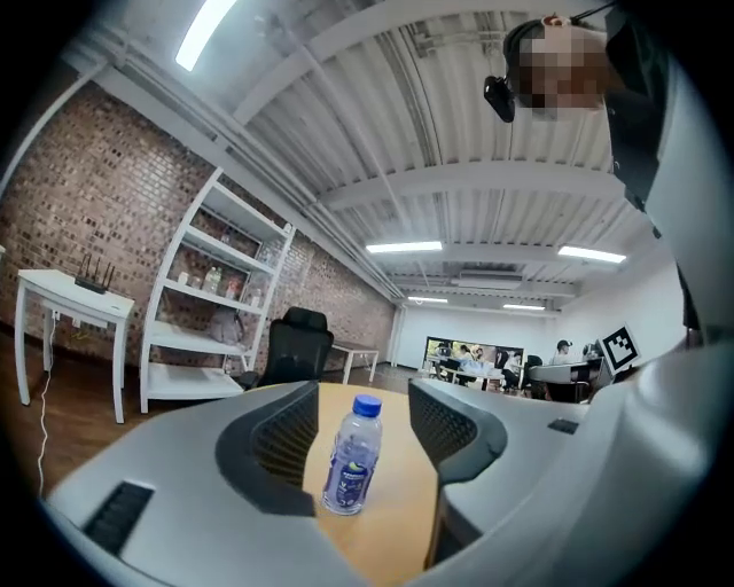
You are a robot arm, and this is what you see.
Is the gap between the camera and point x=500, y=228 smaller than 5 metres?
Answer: yep
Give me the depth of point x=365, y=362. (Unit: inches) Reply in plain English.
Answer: Measured from the camera, point x=365, y=362 is 186.2 inches away.
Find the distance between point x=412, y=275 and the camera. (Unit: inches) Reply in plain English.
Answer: Point x=412, y=275 has a depth from the camera of 192.8 inches.
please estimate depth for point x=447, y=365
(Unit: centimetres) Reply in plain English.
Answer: The depth of point x=447, y=365 is 222.6 centimetres.
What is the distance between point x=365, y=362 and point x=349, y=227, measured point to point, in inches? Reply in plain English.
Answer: Taking depth into account, point x=365, y=362 and point x=349, y=227 are 141.9 inches apart.
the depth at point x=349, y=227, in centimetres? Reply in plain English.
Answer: Looking through the camera, point x=349, y=227 is about 327.4 centimetres away.
